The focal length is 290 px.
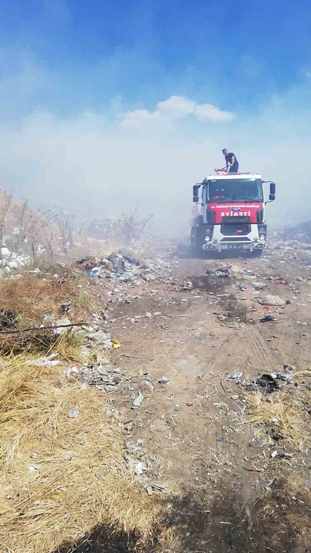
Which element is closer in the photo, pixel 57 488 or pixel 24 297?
pixel 57 488

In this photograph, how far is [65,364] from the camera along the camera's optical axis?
3.70m

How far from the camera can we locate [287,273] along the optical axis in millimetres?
8460

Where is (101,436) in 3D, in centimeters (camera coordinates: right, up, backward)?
(-50, -150, -270)

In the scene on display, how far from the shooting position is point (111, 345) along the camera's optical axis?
4532 mm

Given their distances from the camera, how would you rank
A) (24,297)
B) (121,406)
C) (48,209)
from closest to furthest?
(121,406), (24,297), (48,209)

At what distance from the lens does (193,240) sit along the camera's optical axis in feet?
42.5

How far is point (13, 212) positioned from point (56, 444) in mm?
12501

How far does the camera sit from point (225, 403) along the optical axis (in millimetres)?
3146

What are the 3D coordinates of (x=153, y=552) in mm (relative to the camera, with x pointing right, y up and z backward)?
(-16, -1751, -1829)

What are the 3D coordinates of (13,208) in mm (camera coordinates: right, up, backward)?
(-6546, 3150, -13194)

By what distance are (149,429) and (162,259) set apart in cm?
968

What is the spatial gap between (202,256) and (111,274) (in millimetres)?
4752

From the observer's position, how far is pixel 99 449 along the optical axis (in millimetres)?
2562

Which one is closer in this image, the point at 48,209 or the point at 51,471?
the point at 51,471

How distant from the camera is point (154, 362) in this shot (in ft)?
13.2

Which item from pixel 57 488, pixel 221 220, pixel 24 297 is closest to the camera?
pixel 57 488

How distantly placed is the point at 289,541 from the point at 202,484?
25.6 inches

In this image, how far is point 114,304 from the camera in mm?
6500

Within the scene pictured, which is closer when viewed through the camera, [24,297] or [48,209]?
[24,297]

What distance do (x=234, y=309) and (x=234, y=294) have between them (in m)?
1.02

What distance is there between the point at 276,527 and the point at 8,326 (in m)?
3.69

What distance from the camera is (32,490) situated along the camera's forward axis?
84.7 inches
